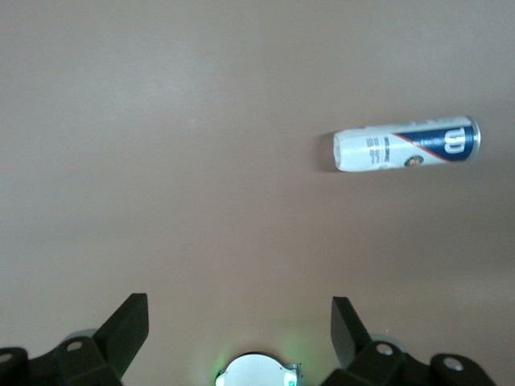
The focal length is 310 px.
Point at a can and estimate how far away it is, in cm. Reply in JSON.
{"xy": [440, 141], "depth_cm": 48.2}
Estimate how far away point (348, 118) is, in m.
0.55
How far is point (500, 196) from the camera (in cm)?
57.7
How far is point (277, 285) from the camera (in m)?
0.65
